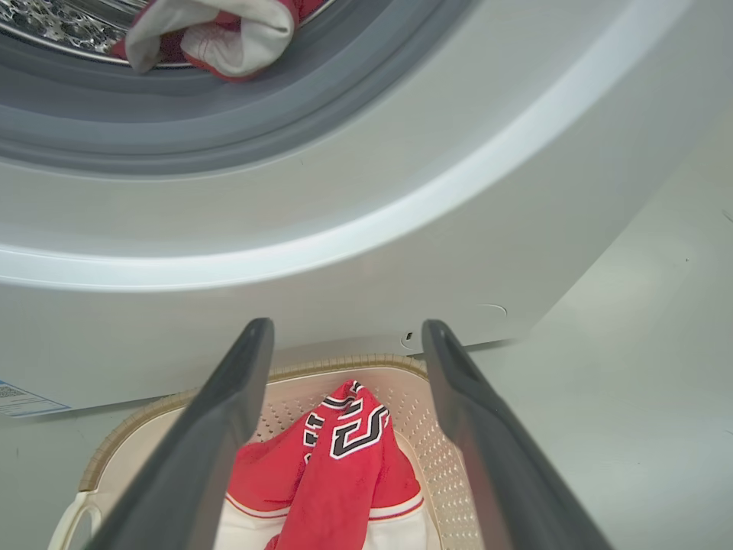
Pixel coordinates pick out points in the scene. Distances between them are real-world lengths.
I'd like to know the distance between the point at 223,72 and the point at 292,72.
0.03 m
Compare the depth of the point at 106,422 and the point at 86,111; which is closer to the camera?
The point at 86,111
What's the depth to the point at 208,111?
0.18 m
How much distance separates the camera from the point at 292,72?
0.18 m
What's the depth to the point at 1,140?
0.17 m
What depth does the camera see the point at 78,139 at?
0.18 m
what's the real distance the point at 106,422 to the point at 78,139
0.28 m
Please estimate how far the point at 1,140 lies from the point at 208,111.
0.10 m
